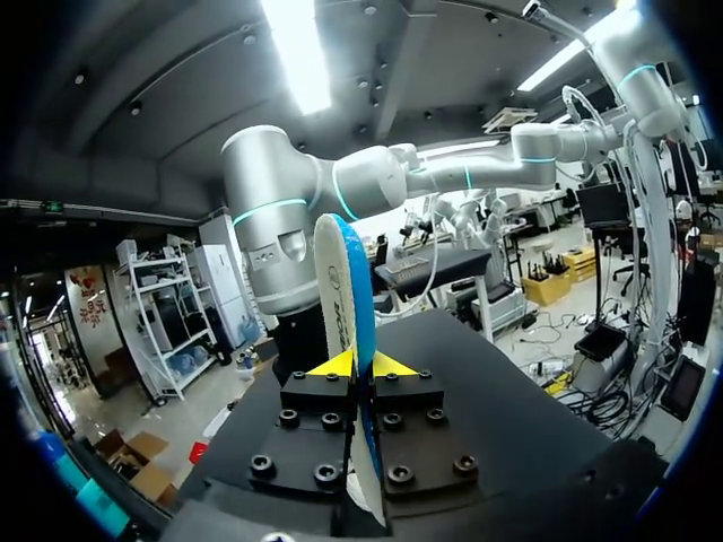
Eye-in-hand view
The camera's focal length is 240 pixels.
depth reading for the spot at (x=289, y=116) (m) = 3.1
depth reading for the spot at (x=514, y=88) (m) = 3.0
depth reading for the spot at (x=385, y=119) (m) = 3.5
